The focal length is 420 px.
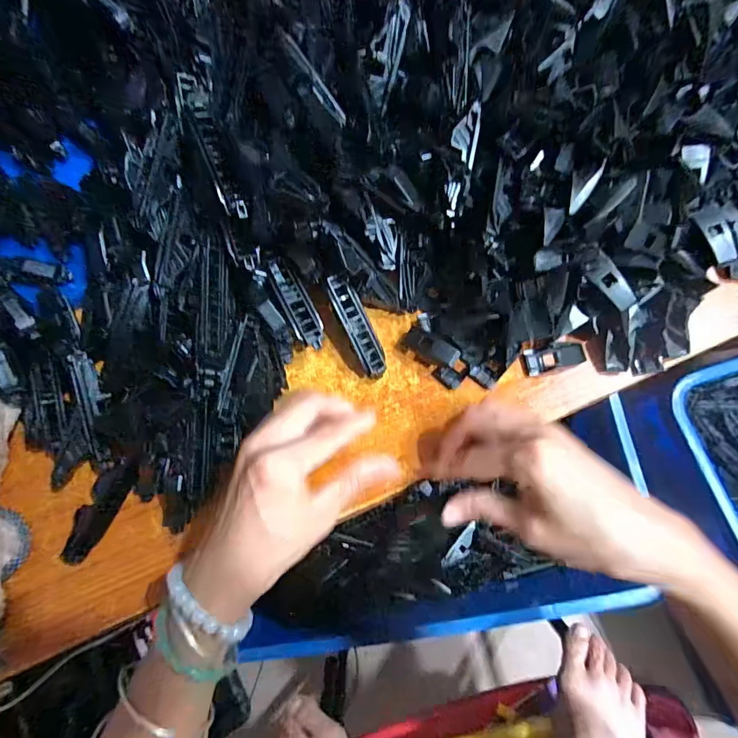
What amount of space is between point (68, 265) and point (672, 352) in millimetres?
455

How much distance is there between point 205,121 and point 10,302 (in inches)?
7.51

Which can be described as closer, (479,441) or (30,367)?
(479,441)

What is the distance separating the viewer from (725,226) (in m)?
0.285

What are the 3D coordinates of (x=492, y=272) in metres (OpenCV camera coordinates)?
(0.089, -0.069, 0.300)

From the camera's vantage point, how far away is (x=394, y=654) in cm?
78.6

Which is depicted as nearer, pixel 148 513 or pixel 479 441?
pixel 479 441

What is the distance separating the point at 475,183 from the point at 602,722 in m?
0.491

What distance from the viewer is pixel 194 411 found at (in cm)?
29.2

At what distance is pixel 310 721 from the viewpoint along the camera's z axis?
0.439 m

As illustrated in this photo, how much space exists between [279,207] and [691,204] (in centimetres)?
28.4

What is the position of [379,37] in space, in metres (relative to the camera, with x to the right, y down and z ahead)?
(0.007, -0.232, 0.293)

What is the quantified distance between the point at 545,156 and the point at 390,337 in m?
0.157

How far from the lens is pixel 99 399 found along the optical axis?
29.4 cm

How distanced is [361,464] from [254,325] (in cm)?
12.8

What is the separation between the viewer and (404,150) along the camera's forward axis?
28.7cm

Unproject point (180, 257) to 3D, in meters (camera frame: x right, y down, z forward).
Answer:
(-0.128, -0.076, 0.286)

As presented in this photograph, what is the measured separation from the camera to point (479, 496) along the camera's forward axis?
0.241m

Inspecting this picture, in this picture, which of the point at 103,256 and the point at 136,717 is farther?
the point at 103,256

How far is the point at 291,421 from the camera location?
0.243m

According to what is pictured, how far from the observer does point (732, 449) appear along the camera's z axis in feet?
1.967

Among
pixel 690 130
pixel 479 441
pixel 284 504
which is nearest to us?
pixel 284 504

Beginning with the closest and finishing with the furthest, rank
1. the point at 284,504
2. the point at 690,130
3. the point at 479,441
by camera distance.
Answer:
the point at 284,504, the point at 479,441, the point at 690,130
